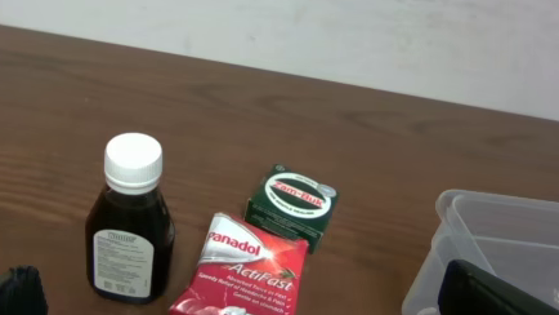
[request] what is distance of the box at (290, 205) to the camera
In centimeters, please. A rough figure will do.
[reply] 33
[request] Project the fingertip-to-red Panadol packet vector onto the approach axis: how long is it? In centimeters, please. A rough figure will do.
[reply] 10
[request] What direction, left or right, puts the gripper in line with the box at (290, 205)?
[reply] right
